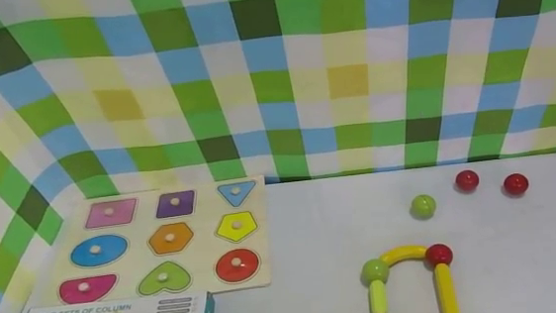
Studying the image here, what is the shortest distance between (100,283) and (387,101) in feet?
1.562

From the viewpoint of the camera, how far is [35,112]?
673 millimetres

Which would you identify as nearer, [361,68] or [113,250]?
[361,68]

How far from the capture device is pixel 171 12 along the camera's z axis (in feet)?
1.861

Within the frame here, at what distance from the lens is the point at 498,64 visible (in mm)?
580

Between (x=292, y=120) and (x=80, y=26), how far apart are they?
0.934 feet

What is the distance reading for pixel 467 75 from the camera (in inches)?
23.51

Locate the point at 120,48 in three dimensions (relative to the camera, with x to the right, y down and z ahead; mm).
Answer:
(-188, -143, 605)

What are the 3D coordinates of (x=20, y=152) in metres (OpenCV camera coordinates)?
(-0.340, -0.003, 0.677)

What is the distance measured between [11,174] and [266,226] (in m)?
0.340

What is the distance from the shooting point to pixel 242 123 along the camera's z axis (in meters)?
0.685

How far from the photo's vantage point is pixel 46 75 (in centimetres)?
64.2

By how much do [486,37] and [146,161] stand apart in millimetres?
523

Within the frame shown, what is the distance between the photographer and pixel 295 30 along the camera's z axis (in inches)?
22.74

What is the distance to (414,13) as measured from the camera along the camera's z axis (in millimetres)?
543

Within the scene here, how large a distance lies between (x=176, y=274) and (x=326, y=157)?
0.288m

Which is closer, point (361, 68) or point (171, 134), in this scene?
point (361, 68)

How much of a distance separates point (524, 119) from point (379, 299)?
14.40 inches

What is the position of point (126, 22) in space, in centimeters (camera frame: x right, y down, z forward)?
(-17.0, -17.0, 57.6)

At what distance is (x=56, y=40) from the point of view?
60.6cm
